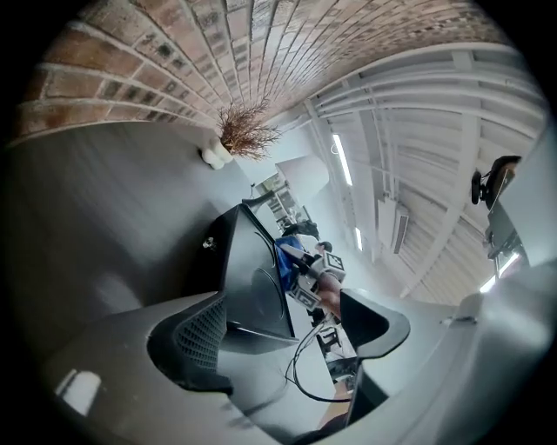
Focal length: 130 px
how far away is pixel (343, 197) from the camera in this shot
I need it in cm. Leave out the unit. 370.3
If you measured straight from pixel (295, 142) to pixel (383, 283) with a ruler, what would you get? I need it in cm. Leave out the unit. 501.1
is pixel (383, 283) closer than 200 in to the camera Yes.
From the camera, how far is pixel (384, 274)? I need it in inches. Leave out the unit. 138.3
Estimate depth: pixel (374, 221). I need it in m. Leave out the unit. 3.006
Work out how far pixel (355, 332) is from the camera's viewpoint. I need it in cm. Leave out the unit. 6.2
